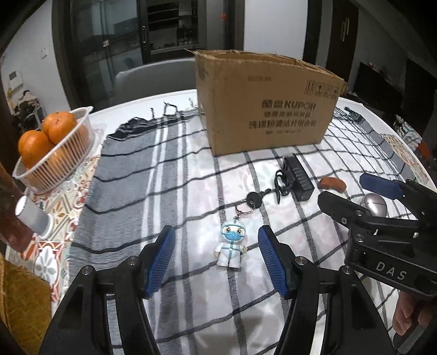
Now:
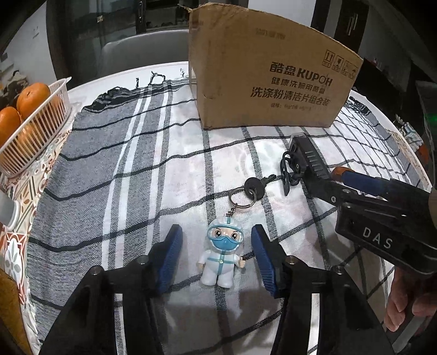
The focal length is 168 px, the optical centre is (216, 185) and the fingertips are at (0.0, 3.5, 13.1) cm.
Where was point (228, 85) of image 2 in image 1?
[230, 122]
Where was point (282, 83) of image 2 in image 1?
[273, 114]
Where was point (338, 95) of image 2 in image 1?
[323, 115]
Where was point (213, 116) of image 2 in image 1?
[221, 145]
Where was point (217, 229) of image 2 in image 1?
[227, 227]
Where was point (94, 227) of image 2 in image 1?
[133, 233]
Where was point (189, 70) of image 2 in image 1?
[198, 103]
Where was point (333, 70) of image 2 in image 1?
[315, 96]
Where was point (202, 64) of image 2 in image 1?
[209, 106]
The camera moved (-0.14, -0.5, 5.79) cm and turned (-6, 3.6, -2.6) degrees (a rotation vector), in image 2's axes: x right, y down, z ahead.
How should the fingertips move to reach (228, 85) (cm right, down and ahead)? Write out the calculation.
In image 1: (230, 122)
Lens distortion: too large to triangulate
Depth by eye ≈ 15.2 cm
Right of the camera ≈ 1.2 cm
Down from the camera ≈ -10.4 cm
Offset = (right, down, depth) − fingertips = (1.2, -10.4, 15.2) − (0.0, 3.5, 13.1) = (1.2, -13.9, 2.1) cm
Between the fingers? no
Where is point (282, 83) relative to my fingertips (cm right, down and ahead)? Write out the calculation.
In image 1: (273, 114)
Lens distortion: too large to triangulate
Depth by eye ≈ 15.6 cm
Right of the camera ≈ 7.6 cm
Down from the camera ≈ -11.8 cm
Offset = (right, down, depth) − fingertips = (7.6, -11.8, 15.6) − (0.0, 3.5, 13.1) = (7.6, -15.3, 2.5) cm
Between the fingers? no
